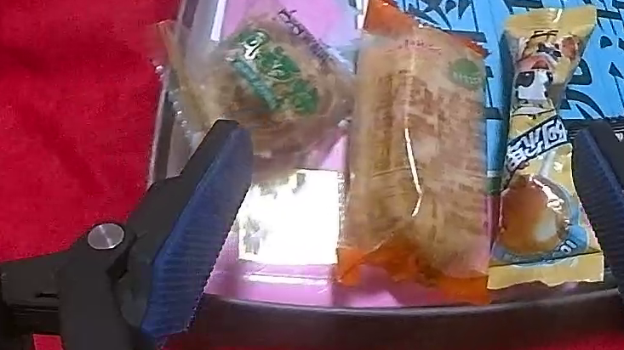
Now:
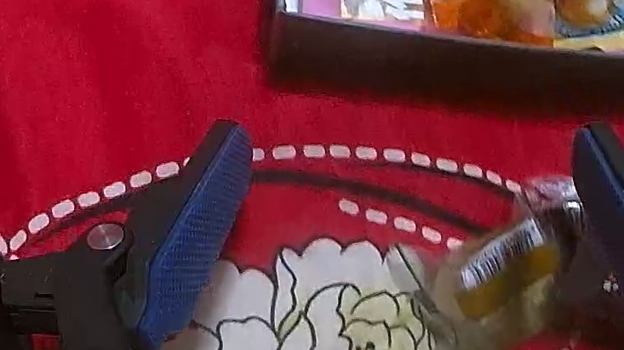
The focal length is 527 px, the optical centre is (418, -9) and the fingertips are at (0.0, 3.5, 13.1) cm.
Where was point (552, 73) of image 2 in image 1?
[485, 321]
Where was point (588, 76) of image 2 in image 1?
[532, 315]
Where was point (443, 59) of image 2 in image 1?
[350, 319]
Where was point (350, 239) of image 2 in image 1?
out of view
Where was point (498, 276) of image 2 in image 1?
out of view
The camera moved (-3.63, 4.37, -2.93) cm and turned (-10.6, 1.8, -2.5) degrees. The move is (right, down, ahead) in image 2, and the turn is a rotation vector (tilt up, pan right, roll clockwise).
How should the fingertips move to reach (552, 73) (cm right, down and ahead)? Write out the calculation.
Same point in image 1: (485, 321)
Lens distortion: too large to triangulate
Estimated depth ≈ 18.0 cm
Right of the camera ≈ 4.8 cm
Down from the camera ≈ 2.9 cm
From the fingertips = (right, down, depth) − fingertips = (4.8, 2.9, 18.0) − (0.0, 3.5, 13.1) = (4.8, -0.6, 4.9) cm
Is that point where the fingertips would close? no
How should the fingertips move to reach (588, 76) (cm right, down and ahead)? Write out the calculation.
Same point in image 1: (532, 315)
Lens distortion: too large to triangulate
Estimated depth ≈ 18.7 cm
Right of the camera ≈ 6.3 cm
Down from the camera ≈ 3.2 cm
From the fingertips = (right, down, depth) − fingertips = (6.3, 3.2, 18.7) − (0.0, 3.5, 13.1) = (6.3, -0.3, 5.6) cm
Is that point where the fingertips would close? no
